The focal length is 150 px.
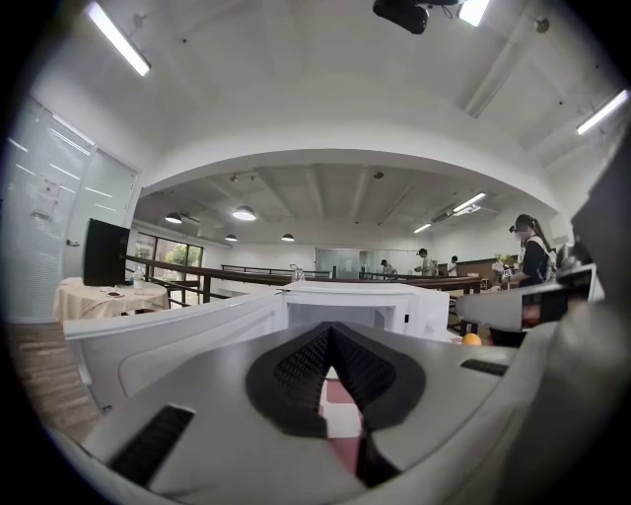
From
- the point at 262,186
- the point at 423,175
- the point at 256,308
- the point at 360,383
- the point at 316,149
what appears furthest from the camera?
the point at 262,186

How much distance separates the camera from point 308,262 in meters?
4.310

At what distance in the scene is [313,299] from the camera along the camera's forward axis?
0.348 m

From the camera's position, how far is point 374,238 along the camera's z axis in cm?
432.2

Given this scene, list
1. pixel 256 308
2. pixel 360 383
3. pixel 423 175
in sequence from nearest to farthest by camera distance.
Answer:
pixel 360 383
pixel 256 308
pixel 423 175

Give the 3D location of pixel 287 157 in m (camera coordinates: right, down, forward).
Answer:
(-0.347, -0.910, 1.310)

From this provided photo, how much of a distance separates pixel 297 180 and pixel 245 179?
1070 mm

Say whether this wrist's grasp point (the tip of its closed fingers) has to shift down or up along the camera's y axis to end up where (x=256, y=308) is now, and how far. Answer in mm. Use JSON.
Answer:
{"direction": "down", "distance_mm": 47}

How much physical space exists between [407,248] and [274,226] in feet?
13.568

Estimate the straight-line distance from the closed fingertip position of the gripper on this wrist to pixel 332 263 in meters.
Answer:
4.372

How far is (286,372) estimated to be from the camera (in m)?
0.059

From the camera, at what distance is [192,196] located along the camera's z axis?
2.931 m

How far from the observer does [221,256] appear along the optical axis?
424.6 centimetres

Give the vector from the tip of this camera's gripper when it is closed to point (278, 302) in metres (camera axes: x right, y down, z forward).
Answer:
(-0.108, 0.066, 0.210)

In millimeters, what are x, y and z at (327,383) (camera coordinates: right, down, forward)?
(14, 354, 316)

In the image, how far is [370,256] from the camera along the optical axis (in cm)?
434.0

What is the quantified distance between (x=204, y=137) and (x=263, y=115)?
2.840 ft

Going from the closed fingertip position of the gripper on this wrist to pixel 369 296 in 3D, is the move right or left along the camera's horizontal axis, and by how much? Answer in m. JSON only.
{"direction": "right", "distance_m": 0.105}

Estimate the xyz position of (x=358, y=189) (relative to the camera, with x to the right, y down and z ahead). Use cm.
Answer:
(77.3, -129.6, 305.2)

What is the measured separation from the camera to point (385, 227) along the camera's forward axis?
4339mm

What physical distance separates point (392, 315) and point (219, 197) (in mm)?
4140

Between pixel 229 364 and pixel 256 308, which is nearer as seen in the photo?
pixel 229 364

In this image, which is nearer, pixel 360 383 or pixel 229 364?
pixel 229 364

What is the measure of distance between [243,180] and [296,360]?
11.346 ft

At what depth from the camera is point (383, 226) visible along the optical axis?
434.6 centimetres

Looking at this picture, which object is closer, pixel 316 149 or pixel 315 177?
pixel 316 149

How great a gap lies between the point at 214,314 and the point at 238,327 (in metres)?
0.057
